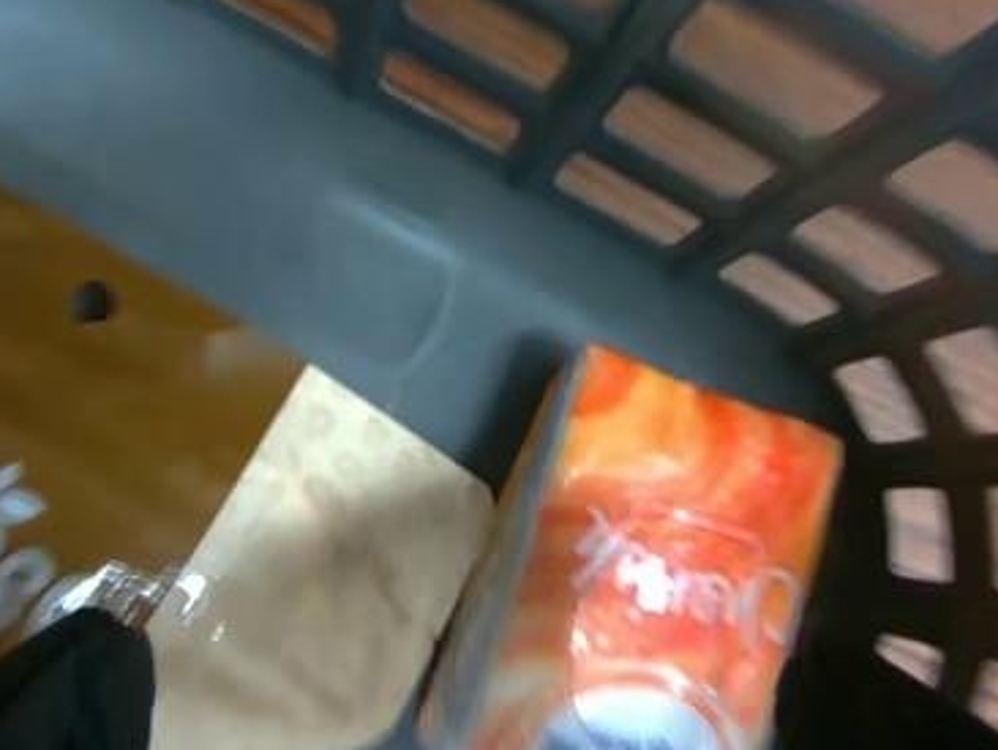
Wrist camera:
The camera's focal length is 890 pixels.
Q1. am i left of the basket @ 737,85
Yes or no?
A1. Yes

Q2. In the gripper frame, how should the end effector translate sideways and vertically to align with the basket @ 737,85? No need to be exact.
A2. Shift 2 in right and 2 in up.

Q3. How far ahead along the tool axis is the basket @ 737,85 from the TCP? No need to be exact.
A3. Around 2 in forward.

